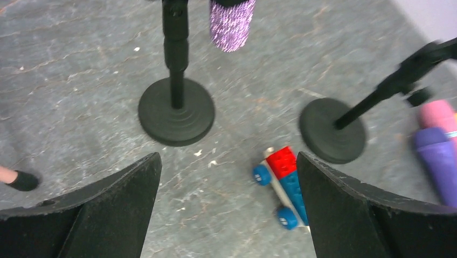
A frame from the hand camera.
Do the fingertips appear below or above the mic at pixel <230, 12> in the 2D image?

Below.

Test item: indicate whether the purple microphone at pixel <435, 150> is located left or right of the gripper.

right

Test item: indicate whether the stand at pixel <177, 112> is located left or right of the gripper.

left

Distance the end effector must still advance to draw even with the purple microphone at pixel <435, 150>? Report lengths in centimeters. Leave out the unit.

12.2

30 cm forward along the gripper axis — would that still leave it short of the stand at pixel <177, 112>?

No.

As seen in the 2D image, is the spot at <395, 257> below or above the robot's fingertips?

Below.

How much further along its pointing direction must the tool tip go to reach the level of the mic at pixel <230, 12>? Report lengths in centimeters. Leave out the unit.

10.4

